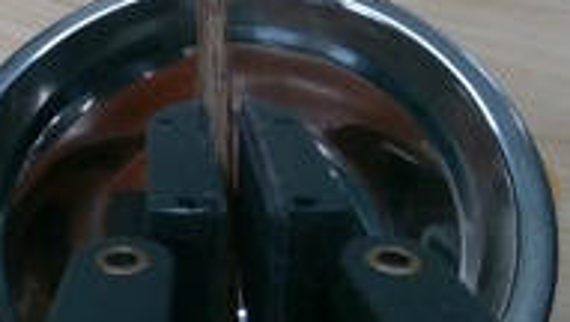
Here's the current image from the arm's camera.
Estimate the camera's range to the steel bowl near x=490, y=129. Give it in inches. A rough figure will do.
About 6 inches.
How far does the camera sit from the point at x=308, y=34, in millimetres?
About 182 millimetres.
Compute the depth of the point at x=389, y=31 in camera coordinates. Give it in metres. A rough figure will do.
About 0.17 metres.
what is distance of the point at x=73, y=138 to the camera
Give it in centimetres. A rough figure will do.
About 18 centimetres.
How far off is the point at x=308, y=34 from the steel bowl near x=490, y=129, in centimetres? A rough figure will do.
About 5 centimetres.
